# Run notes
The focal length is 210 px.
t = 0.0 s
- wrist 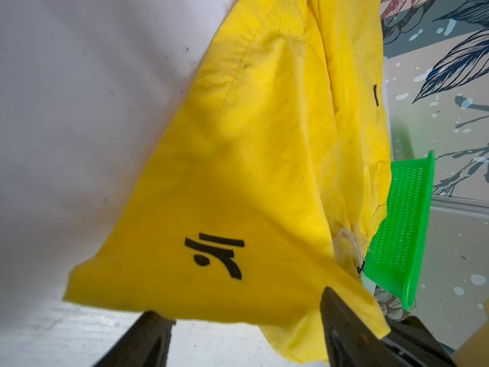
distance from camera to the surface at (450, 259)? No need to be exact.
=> 674 millimeters
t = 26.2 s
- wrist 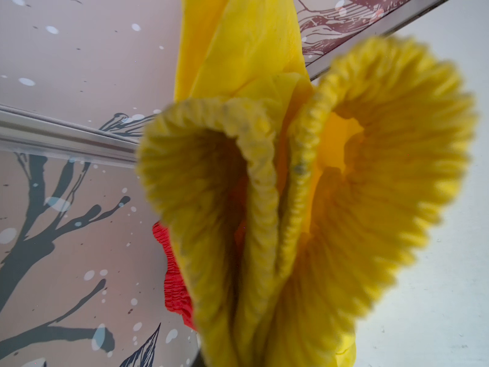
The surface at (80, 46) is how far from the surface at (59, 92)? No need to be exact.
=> 85 millimeters
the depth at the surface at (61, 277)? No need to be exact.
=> 307 millimeters
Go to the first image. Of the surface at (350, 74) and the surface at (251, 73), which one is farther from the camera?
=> The surface at (350, 74)
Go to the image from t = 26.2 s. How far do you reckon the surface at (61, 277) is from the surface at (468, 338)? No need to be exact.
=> 502 millimeters
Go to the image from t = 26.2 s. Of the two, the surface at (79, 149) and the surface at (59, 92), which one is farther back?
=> The surface at (79, 149)
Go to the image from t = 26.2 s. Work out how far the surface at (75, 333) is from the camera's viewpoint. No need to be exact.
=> 302 millimeters
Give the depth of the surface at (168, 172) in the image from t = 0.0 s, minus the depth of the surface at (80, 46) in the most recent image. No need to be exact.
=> -109 millimeters
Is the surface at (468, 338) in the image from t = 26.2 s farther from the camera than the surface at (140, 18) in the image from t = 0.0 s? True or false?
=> True
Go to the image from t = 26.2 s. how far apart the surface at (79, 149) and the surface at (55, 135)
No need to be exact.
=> 37 millimeters
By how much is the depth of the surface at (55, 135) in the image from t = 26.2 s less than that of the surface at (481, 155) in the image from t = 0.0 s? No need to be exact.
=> 246 millimeters
